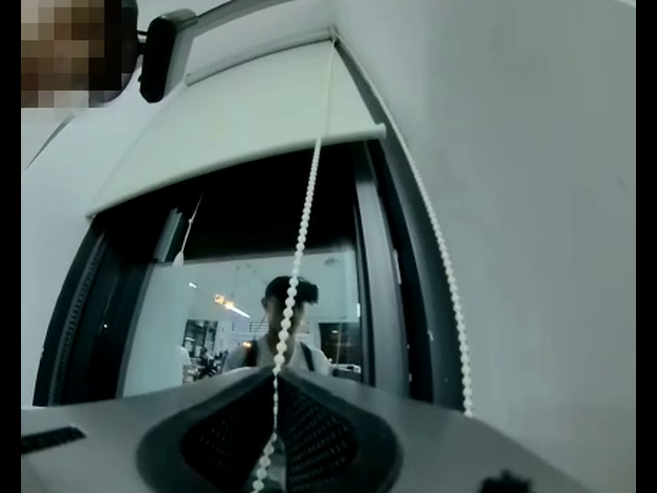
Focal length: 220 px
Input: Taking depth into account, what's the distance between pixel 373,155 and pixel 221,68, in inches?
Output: About 38.7 inches apart.
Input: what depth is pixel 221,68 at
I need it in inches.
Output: It's about 31.1 inches away.
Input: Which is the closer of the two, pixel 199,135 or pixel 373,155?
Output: Pixel 373,155, I think.
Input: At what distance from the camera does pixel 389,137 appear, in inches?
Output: Estimated at 13.8 inches.
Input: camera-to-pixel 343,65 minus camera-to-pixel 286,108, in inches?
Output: Roughly 4.7 inches farther from the camera.
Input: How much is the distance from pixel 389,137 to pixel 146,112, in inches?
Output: My estimate is 33.9 inches.
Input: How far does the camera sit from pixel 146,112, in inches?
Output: Looks like 22.4 inches.
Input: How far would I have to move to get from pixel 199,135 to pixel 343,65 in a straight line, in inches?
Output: They're about 18.1 inches apart.
